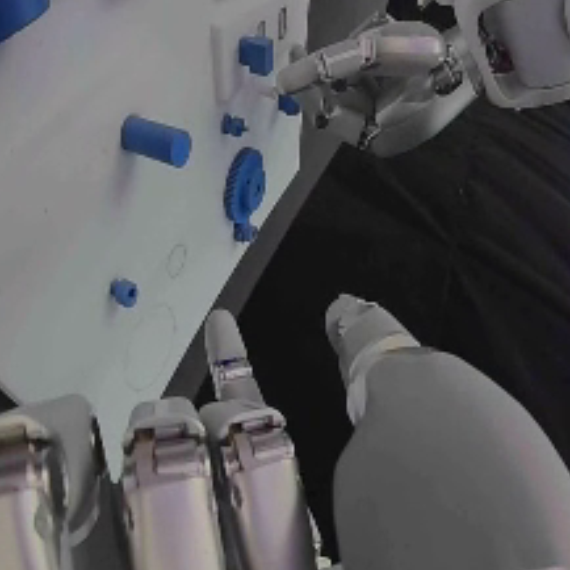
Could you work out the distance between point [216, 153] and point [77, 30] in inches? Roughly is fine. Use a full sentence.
distance from point [216, 153] to point [77, 30] is roughly 6 inches
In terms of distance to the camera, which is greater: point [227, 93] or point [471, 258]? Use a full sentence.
From the camera's viewpoint, the farther of point [227, 93] and point [471, 258] is point [471, 258].
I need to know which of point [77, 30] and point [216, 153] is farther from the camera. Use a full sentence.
Depth comparison of point [77, 30] and point [216, 153]: the farther is point [216, 153].
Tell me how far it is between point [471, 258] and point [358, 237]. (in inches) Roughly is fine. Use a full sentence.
The straight-line distance between point [471, 258] and point [358, 237] is 13 inches.
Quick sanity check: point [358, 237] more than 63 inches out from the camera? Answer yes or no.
no
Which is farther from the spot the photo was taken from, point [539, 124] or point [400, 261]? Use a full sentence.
Looking at point [539, 124] and point [400, 261], the one further back is point [539, 124].
